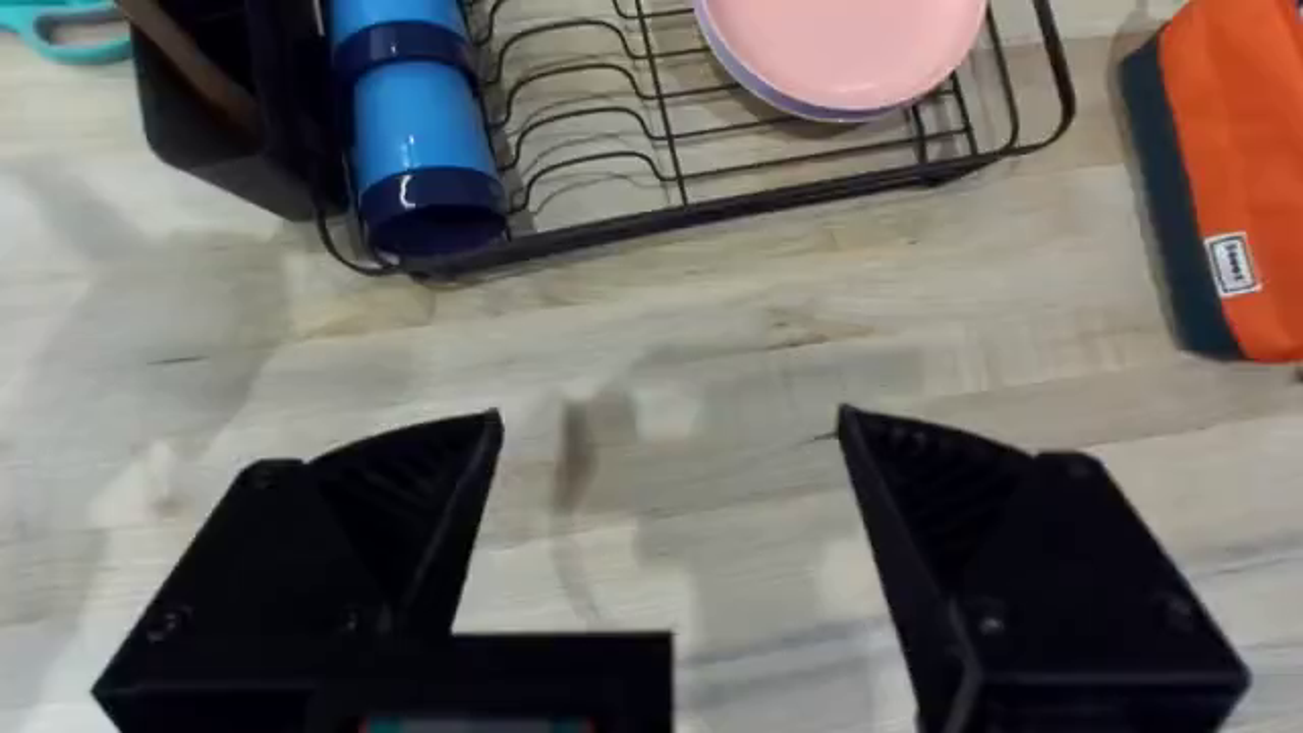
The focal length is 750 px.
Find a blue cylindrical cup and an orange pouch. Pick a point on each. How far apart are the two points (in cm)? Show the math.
Blue cylindrical cup: at (414, 113), depth ≈ 37.6 cm
Orange pouch: at (1222, 174), depth ≈ 44.3 cm
Difference across the image ≈ 45.9 cm
Depth difference = 44.3 - 37.6 = 6.7 cm
Straight-line distance = √(difference across the image² + depth difference²) = √(45.9² + 6.7²) = 46.4 cm
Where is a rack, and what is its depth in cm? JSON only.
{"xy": [774, 141], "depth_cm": 48.0}
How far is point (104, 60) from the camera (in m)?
0.453
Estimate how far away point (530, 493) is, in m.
0.445
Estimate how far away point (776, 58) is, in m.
0.438
